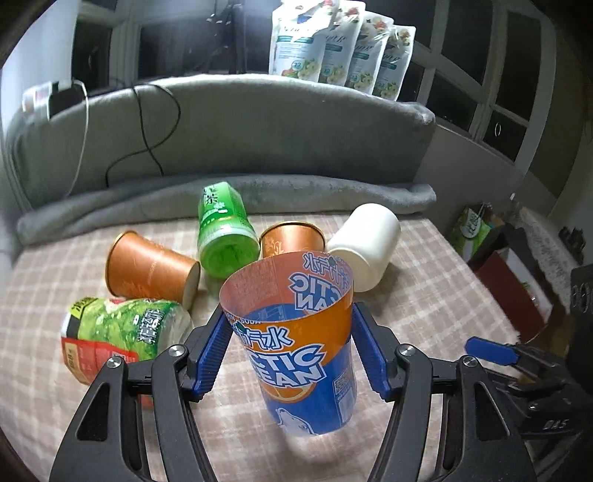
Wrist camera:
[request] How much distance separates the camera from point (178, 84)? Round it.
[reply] 22 centimeters
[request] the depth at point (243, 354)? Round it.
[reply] 19 centimeters
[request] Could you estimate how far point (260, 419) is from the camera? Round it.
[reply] 14 centimeters
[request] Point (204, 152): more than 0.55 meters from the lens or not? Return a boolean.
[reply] false
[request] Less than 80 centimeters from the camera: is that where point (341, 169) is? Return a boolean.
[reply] true
